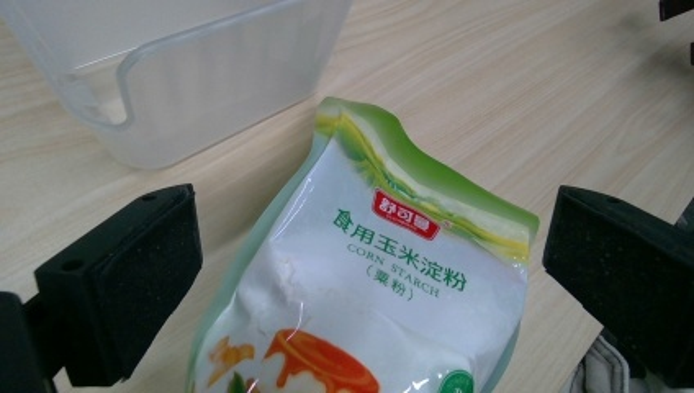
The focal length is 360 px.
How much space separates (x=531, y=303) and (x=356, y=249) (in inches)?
4.91

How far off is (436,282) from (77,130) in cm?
20.3

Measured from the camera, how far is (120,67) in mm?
114

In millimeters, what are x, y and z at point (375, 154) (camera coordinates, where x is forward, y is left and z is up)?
(200, -16, 24)

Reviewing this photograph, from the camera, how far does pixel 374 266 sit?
0.156m

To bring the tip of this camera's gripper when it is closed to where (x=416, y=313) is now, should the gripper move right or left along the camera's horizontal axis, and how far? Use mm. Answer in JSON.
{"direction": "right", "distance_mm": 19}

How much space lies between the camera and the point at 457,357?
0.456ft

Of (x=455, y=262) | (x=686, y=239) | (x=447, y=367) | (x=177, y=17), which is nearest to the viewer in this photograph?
(x=686, y=239)

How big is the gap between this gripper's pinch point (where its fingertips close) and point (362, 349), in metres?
0.055

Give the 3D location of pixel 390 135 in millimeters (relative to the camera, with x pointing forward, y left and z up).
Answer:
(216, -26, 37)

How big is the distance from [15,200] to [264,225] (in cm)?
12.4

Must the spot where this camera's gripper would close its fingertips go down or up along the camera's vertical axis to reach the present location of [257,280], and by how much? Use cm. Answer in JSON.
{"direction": "down", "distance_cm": 3.1}

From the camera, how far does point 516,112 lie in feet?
0.917

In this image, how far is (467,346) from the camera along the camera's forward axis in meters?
0.144

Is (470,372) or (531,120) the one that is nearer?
(470,372)

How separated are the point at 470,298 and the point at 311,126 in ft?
0.450

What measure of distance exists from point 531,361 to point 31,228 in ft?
0.869

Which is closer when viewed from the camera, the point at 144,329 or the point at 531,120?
the point at 144,329

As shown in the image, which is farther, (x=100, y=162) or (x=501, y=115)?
(x=501, y=115)

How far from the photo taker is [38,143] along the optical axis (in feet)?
0.599

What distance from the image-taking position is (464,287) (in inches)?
6.56

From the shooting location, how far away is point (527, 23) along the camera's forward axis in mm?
338

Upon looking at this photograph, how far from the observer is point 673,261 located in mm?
62

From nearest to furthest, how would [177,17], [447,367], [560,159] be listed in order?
[447,367], [177,17], [560,159]

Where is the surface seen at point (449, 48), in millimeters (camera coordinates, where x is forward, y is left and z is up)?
(293, -84, 123)

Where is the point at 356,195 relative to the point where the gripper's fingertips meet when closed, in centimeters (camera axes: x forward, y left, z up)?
(6.8, 0.5, 0.2)
